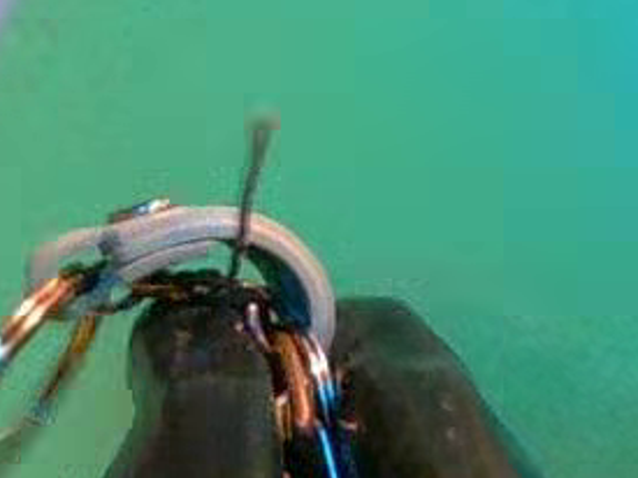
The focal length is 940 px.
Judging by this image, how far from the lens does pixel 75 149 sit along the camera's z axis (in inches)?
6.15

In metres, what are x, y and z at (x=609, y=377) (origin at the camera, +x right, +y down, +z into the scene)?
(0.033, 0.016, 0.114)

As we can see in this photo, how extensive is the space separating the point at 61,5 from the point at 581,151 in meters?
0.094

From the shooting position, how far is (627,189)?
0.114 m

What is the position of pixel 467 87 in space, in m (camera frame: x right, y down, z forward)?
(0.018, -0.019, 0.123)

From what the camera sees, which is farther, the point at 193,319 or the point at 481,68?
the point at 481,68

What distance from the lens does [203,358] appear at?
78mm

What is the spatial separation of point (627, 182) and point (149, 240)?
0.186ft

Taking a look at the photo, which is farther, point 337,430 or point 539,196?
point 539,196

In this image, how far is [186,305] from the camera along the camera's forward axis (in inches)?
3.60

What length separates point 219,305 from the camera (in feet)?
0.299

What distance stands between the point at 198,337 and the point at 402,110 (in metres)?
0.055

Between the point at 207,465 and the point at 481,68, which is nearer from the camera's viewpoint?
the point at 207,465

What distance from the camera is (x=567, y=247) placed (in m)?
0.116

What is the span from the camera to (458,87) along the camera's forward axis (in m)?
0.123

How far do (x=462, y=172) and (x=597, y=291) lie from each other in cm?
2.2

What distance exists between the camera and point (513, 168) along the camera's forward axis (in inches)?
4.67

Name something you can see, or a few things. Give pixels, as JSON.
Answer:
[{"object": "thin wire hook", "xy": [251, 177]}]
